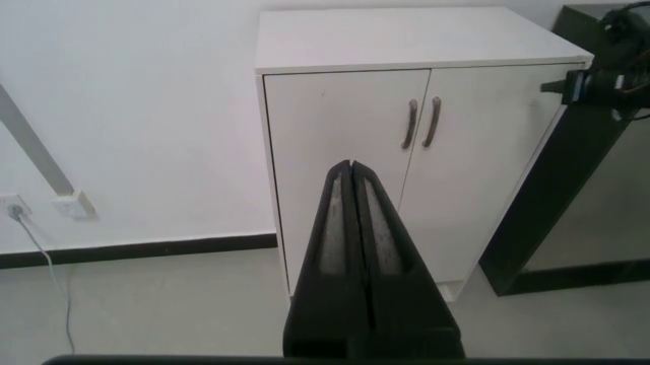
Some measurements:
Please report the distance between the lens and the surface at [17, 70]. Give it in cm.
68.3 centimetres.
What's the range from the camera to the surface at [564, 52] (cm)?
51.4 centimetres.
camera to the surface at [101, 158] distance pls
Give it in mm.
844 millimetres.
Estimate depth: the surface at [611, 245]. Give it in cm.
94.6 centimetres.
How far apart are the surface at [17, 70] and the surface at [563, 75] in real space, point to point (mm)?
1023 millimetres.
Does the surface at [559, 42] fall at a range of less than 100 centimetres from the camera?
Yes.
